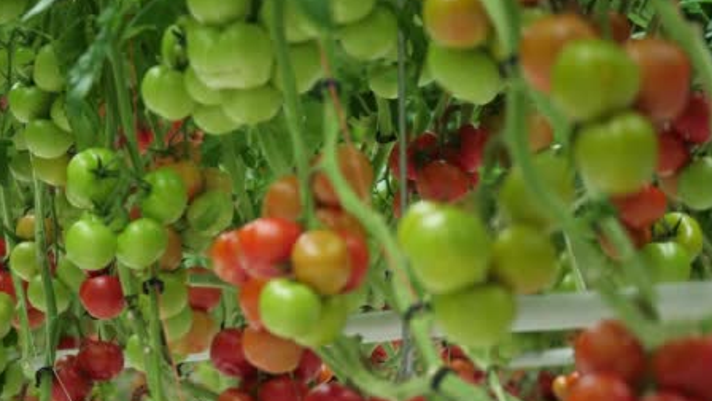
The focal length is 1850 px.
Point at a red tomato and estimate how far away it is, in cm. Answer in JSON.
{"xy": [609, 352], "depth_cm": 150.0}
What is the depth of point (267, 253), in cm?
166.8
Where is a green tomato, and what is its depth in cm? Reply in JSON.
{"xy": [593, 78], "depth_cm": 142.7}
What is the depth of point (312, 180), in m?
1.743
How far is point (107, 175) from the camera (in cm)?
214.9
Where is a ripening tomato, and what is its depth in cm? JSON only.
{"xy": [661, 77], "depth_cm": 146.9}
